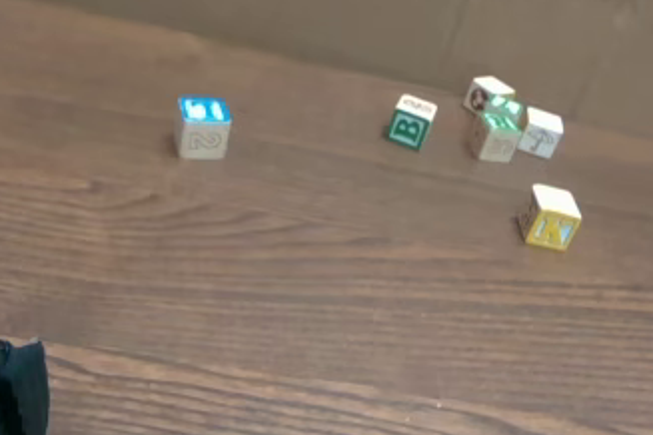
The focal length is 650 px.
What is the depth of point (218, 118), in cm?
42.4
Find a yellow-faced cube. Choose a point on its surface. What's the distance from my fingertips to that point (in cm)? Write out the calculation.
Where the fingertips would meet: at (338, 380), depth ≈ 9.5 cm
Yellow-faced cube: at (552, 218), depth ≈ 43.7 cm
Ahead = object depth − fingertip depth = 43.7 − 9.5 = 34.2 cm
Right of the fingertips ≈ 14.0 cm
Down from the fingertips ≈ 1.1 cm
Distance = √(ahead² + right² + down²) = √(34.2² + 14.0² + 1.1²) = 37.0 cm
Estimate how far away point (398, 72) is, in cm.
63.5
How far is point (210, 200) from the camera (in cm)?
39.8
